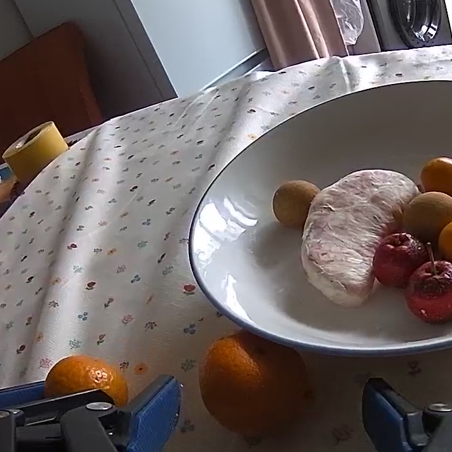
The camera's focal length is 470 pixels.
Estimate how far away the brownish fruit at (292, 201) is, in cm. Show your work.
Physical size ≈ 2.6 cm
Edges: (283, 224), (302, 180)
Size in the image = sqrt((302 - 283)^2 + (224 - 180)^2) = 48 px
Depth = focal length * physical size / size in the image = 470 * 2.6 / 48 = 25.5 cm
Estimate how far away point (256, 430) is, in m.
0.17
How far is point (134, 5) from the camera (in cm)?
86.6
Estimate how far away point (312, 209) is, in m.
0.24
